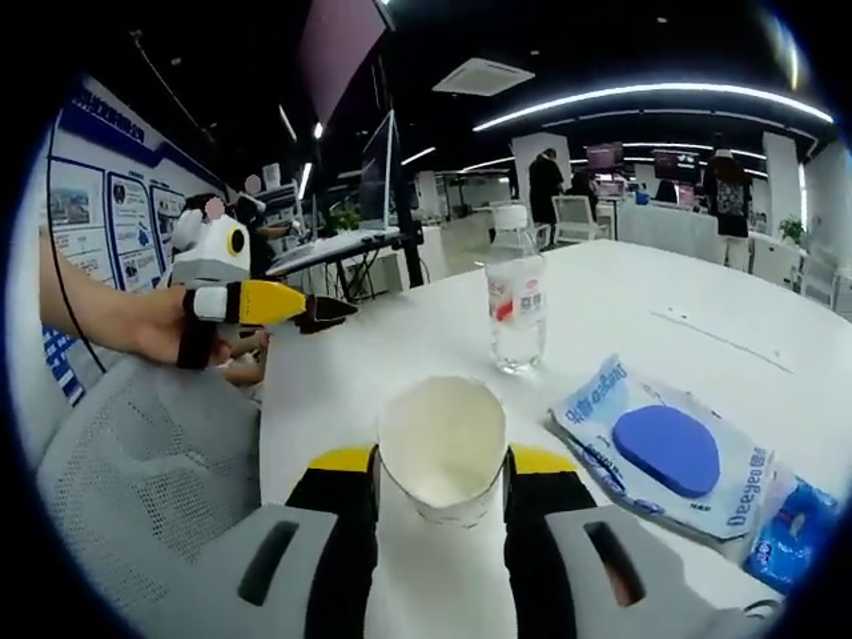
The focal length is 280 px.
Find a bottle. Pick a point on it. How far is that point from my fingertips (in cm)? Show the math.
Where the fingertips would meet: at (461, 438), depth ≈ 12.8 cm
Bottle: at (515, 265), depth ≈ 24.5 cm
Ahead = object depth - fingertip depth = 24.5 - 12.8 = 11.7 cm
Right of the fingertips ≈ 5.9 cm
Down from the fingertips ≈ -10.9 cm
Total distance = √(ahead² + right² + down²) = √(11.7² + 5.9² + (-10.9)²) = 17.0 cm
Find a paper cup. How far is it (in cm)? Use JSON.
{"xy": [450, 459], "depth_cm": 10.3}
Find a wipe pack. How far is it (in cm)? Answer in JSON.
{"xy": [610, 426], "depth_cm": 19.5}
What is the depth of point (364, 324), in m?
0.51
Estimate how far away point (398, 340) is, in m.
0.42
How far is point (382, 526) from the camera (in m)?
0.16
